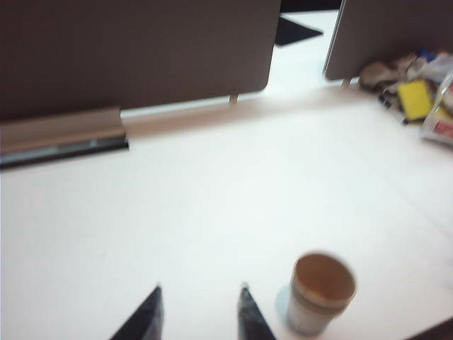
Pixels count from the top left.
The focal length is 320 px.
To fit around the yellow sponge at (414,93), the fingers should spread 76 mm.
